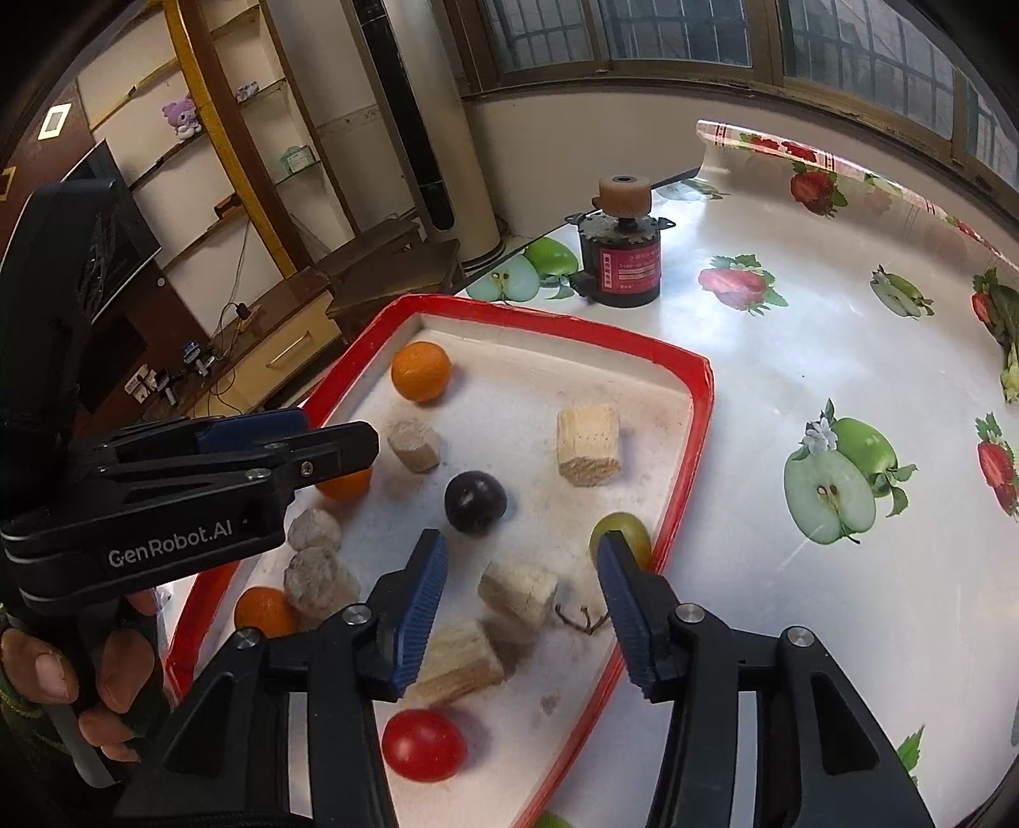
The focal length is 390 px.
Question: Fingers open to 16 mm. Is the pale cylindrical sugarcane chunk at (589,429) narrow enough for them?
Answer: no

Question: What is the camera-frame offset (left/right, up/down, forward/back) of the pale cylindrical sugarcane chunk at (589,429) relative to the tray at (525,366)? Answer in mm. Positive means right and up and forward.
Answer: 26, -39, -65

